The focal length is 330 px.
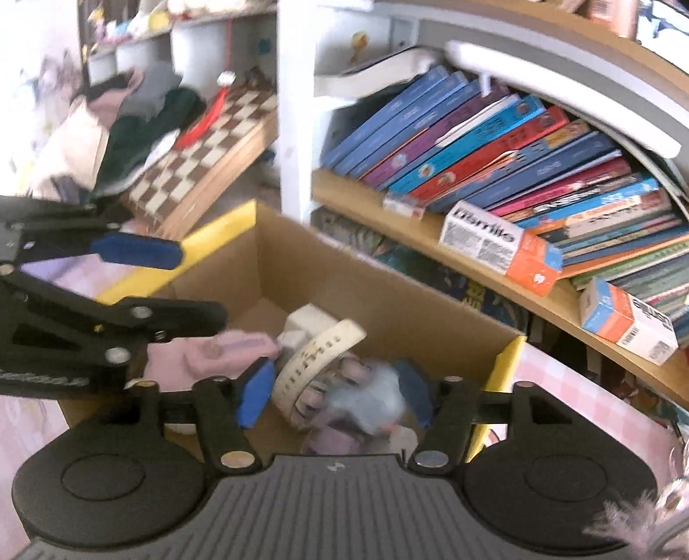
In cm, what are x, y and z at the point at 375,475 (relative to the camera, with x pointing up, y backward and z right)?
(-3.4, -5.0, 0.6)

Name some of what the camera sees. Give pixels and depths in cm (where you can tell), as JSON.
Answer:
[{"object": "blue-grey plush", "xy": [372, 400]}, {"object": "cream watch", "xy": [316, 358], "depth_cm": 20.4}]

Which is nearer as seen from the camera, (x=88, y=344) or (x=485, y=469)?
(x=485, y=469)

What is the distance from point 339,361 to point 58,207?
0.655ft

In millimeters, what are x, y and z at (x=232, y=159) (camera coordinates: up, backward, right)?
(163, -408, -149)

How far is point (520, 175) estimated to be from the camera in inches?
12.90

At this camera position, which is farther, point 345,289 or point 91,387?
point 345,289

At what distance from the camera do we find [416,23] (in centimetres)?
44.0

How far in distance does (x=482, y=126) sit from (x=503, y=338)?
25.4 cm

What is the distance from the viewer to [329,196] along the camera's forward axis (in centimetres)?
44.1

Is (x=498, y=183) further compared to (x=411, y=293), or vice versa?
(x=498, y=183)

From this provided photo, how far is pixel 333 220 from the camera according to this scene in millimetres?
495

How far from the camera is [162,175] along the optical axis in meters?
0.409

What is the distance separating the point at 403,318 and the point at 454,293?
0.262m

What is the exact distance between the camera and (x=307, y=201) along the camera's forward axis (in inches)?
17.75

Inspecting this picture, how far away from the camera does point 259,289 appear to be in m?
0.337

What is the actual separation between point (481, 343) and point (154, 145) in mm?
547

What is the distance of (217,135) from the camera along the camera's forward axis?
42.0 cm
